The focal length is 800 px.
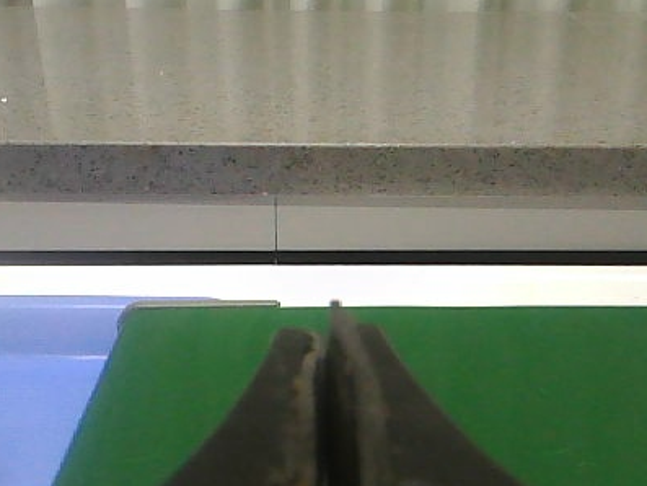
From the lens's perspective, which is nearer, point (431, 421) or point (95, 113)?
point (431, 421)

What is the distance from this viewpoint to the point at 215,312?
0.396 metres

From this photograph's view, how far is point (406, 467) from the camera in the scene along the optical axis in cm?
7.9

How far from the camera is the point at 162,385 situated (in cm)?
34.6

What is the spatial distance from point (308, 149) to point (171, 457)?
0.967 ft

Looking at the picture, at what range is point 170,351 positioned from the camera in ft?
1.206

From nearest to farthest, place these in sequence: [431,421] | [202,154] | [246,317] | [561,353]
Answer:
[431,421]
[561,353]
[246,317]
[202,154]

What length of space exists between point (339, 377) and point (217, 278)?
47.0cm

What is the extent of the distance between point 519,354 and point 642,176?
266 millimetres

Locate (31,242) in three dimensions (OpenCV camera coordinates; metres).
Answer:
(-0.218, -0.001, 0.599)

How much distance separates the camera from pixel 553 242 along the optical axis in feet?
1.981

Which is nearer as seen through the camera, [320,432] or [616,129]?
[320,432]

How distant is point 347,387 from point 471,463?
3.3 cm

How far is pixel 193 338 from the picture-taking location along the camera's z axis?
0.377 meters

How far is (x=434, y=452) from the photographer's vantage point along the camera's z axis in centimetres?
8.2

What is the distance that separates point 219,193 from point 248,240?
0.046m

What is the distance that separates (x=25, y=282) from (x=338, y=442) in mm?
503

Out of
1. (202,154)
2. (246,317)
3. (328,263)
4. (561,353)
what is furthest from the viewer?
(328,263)

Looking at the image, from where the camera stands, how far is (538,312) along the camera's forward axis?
39.7 cm

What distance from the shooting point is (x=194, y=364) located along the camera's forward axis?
35.9 centimetres

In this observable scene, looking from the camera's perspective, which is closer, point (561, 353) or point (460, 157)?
point (561, 353)

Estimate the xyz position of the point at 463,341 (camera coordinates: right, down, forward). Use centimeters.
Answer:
(6.5, 4.6, 37.4)

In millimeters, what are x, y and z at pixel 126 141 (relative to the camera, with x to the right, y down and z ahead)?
(-140, -72, 564)
